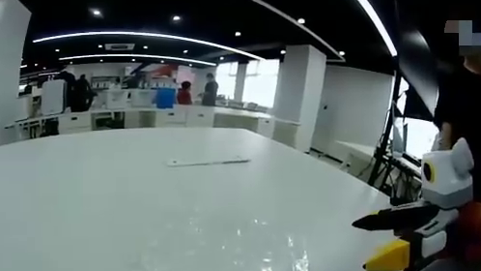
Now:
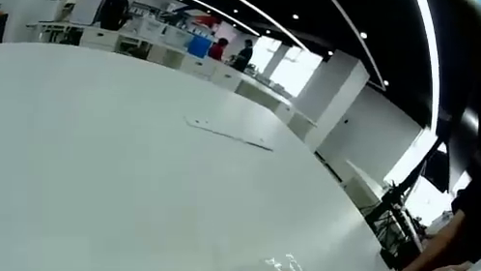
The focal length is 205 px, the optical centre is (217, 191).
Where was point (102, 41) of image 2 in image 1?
[78, 124]
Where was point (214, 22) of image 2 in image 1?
[172, 70]
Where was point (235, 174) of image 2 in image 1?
[214, 189]
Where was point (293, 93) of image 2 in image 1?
[267, 105]
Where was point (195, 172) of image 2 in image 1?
[178, 198]
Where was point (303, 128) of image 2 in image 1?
[289, 131]
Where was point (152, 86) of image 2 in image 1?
[130, 148]
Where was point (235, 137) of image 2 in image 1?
[211, 163]
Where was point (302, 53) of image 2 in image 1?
[260, 64]
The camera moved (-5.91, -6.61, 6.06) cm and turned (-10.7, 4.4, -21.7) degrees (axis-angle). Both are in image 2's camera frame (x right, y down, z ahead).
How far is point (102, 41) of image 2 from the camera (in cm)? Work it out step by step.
In image 1: (78, 124)
Lens distortion: too large to triangulate
Depth: about 131.8 cm
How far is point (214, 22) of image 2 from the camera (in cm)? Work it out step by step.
In image 1: (172, 70)
Lens distortion: too large to triangulate
Depth: about 487.3 cm
